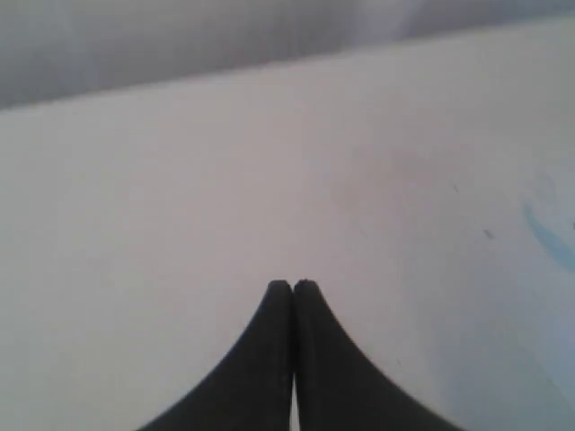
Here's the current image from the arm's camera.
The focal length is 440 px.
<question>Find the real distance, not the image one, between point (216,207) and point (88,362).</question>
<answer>Approximately 0.170 metres.</answer>
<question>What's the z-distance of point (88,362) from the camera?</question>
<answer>Approximately 0.348 metres.</answer>
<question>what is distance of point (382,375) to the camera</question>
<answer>Approximately 0.074 metres.</answer>
